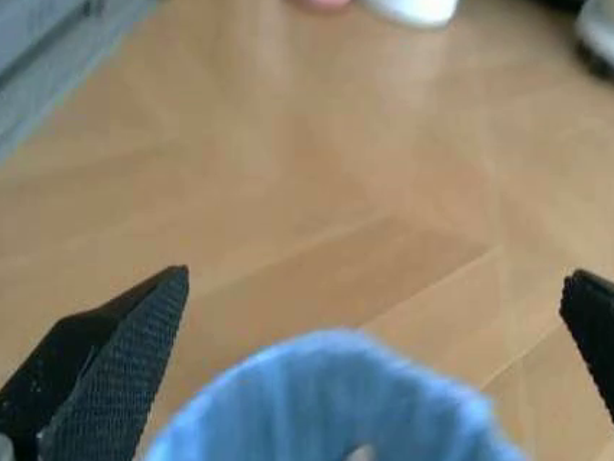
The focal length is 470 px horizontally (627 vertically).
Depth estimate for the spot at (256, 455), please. Approximately 31.0 centimeters.
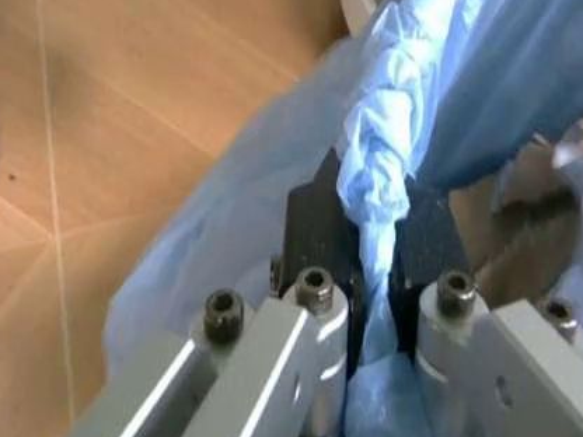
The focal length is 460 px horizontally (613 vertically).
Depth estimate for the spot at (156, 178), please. Approximately 50.8 centimeters.
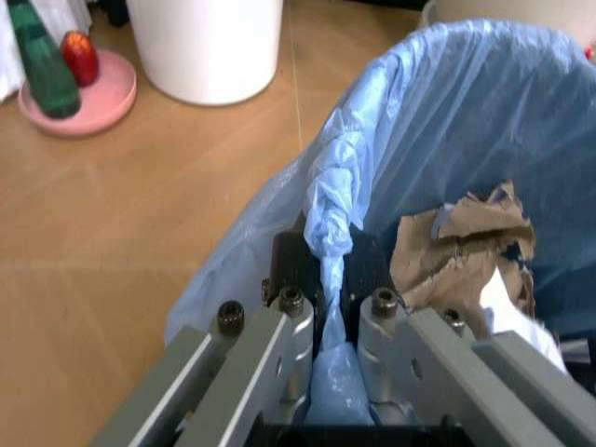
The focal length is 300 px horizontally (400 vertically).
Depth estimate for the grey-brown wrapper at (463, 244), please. Approximately 20.5 centimeters.
